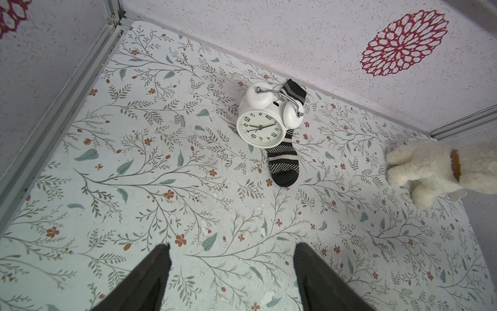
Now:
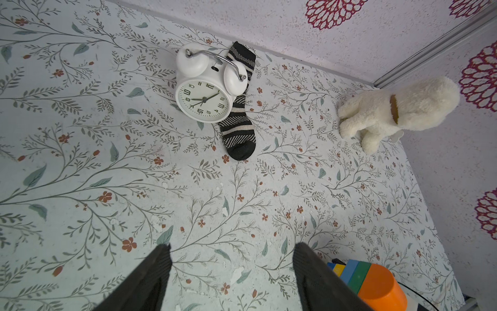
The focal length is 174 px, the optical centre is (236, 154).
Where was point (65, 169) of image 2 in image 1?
[144, 165]
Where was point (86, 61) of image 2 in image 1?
[171, 84]
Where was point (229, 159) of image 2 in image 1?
[272, 184]
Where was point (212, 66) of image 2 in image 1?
[274, 101]
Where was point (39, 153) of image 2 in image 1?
[130, 149]
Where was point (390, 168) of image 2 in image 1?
[447, 230]
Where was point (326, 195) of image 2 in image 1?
[367, 241]
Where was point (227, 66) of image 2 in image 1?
[288, 103]
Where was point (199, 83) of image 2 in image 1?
[260, 114]
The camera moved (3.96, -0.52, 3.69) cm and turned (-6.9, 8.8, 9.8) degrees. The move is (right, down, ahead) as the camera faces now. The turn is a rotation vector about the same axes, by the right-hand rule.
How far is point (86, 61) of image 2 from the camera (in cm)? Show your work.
Same point in image 1: (171, 84)
Lens distortion: small, but non-square pixels can throw off triangulation
Depth by eye ≈ 31.3 cm
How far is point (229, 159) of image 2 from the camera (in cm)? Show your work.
Same point in image 1: (272, 184)
Lens distortion: small
Corrected for the turn = (272, 184) rotated by (6.9, -8.8, -9.8) degrees = (247, 158)
Shift in x = 247 - 229 = 18 px
Pixels from centre = 247 - 236 = 11 px
Depth = (focal length × move right - pixels from centre × move ahead) / shift = (174 × 3.96 - 11 × 3.69) / 18 = (689.04 - 40.59) / 18 = 648.45 / 18 = 36.0 cm
